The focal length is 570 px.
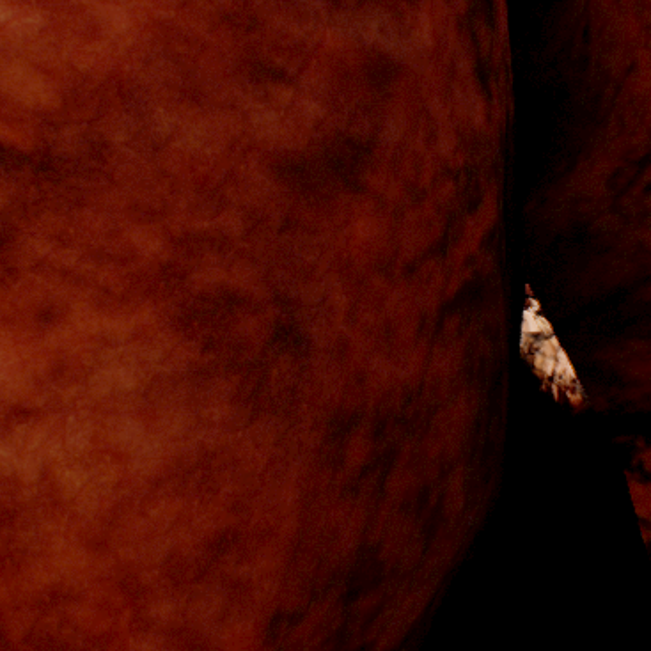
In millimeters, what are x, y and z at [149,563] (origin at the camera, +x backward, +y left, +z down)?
(-1825, 543, 713)

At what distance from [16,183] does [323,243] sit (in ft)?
3.22

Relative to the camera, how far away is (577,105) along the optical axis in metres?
4.67

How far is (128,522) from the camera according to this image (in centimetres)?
179

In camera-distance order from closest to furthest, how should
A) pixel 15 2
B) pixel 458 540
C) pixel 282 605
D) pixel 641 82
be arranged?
pixel 15 2 → pixel 282 605 → pixel 458 540 → pixel 641 82

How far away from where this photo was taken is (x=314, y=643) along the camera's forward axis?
2424 mm

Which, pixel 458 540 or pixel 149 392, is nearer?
pixel 149 392

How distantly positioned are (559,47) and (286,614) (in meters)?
4.83

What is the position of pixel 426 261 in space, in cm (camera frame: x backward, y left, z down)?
(-244, -43, -29)

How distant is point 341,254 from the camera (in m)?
2.00

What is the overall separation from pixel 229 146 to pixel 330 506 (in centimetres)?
136

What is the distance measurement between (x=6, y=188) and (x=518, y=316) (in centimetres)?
455

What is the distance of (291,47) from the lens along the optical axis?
187 cm

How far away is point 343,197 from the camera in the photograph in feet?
6.51

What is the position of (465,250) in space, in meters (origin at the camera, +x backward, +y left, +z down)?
(-2.74, -0.67, -0.38)

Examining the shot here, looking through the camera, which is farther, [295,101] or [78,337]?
[295,101]

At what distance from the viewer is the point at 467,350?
297 cm

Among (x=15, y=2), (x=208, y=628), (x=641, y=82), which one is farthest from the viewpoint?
(x=641, y=82)

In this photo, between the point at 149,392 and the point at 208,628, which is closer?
the point at 149,392

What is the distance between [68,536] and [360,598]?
4.59 feet

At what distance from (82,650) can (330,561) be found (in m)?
0.89

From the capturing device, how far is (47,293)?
65.0 inches

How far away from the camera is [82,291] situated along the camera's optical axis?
5.53 feet
